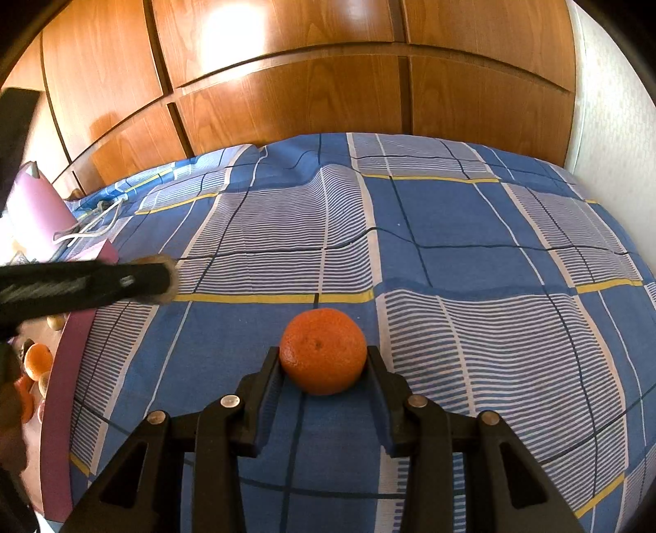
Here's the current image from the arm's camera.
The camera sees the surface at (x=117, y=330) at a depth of 15.7 centimeters.
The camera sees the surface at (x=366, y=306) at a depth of 13.6 centimeters.
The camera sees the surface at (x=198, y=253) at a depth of 20.8 centimeters.
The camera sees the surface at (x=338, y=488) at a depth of 8.0 centimeters.
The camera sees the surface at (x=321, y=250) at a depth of 18.0 centimeters.
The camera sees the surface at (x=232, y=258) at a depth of 19.3 centimeters.
